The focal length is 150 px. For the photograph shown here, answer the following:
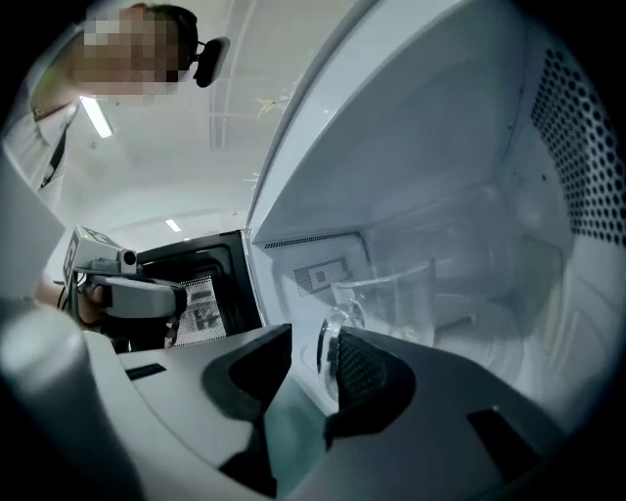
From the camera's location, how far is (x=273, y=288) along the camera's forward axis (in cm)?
23.7

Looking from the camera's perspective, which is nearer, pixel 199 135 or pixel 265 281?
pixel 265 281

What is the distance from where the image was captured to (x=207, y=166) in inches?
81.50

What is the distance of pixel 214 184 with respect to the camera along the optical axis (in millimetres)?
2139

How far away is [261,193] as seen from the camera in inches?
5.27

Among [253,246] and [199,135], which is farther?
[199,135]

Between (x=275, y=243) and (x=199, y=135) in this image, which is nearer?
(x=275, y=243)

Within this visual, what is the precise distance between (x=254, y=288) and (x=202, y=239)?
4.42 inches

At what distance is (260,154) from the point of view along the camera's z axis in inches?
97.88

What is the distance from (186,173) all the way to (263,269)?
9.773 feet

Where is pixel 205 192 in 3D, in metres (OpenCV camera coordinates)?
(-1.792, -0.966, 2.073)

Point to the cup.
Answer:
[391,298]

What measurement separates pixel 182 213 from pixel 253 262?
2663 millimetres

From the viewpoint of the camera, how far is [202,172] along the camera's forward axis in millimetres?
2037

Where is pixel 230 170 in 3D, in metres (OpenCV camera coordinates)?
(-1.467, -1.409, 2.250)

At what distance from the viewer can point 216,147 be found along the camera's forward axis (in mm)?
2110

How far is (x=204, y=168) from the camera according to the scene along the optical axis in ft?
6.718

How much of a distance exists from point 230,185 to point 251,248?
2682 millimetres

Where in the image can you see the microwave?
[469,148]
